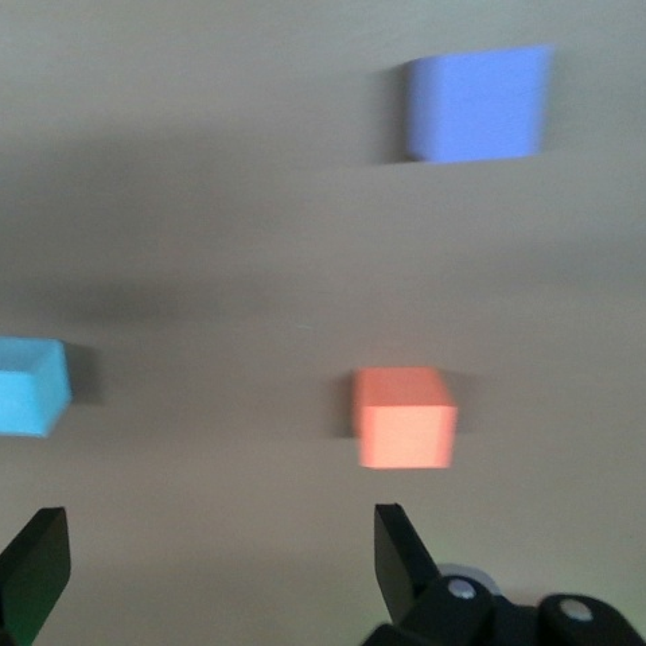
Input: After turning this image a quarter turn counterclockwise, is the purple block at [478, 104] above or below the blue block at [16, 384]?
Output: above
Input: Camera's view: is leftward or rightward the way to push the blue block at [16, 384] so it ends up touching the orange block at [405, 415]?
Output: rightward
